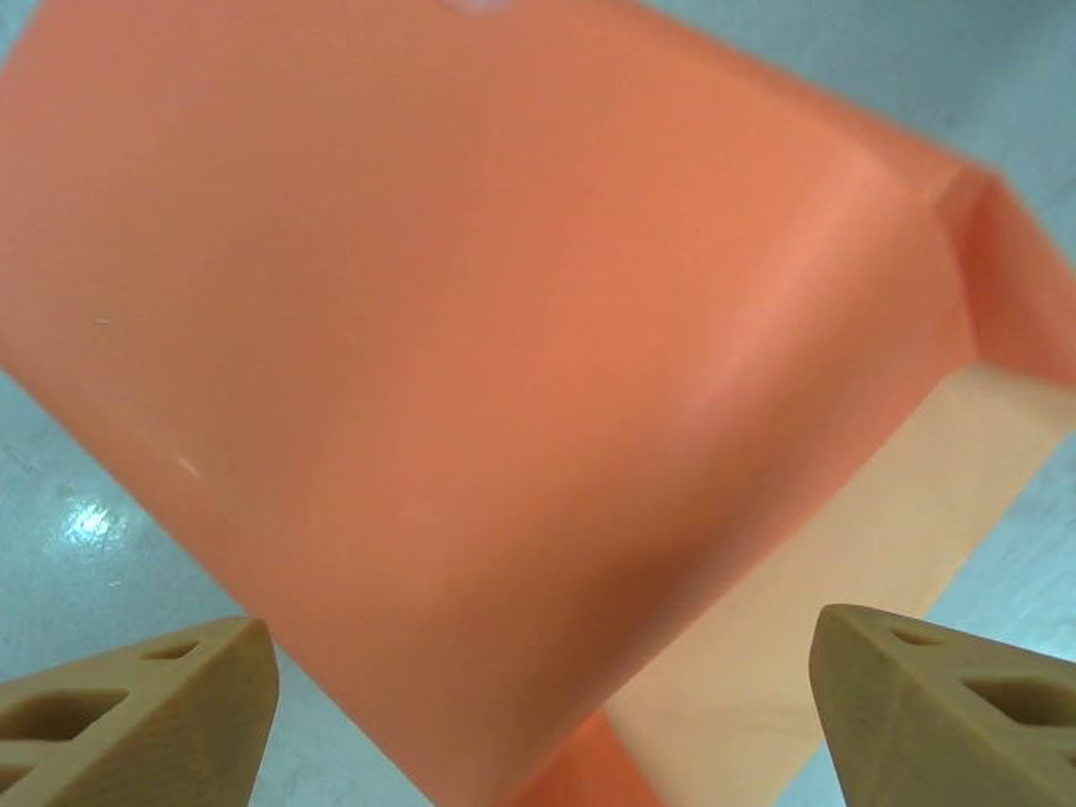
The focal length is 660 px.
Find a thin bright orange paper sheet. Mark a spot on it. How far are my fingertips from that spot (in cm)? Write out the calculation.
Where the fingertips would meet: at (536, 638), depth ≈ 9.4 cm
Thin bright orange paper sheet: at (479, 328), depth ≈ 12.7 cm
Ahead = object depth − fingertip depth = 12.7 − 9.4 = 3.3 cm
Right of the fingertips ≈ -1.1 cm
Down from the fingertips ≈ -4.8 cm
Distance = √(ahead² + right² + down²) = √(3.3² + (-1.1)² + (-4.8)²) = 5.9 cm
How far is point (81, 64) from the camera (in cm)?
16.2
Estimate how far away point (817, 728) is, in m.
0.177
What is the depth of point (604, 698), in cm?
13.0
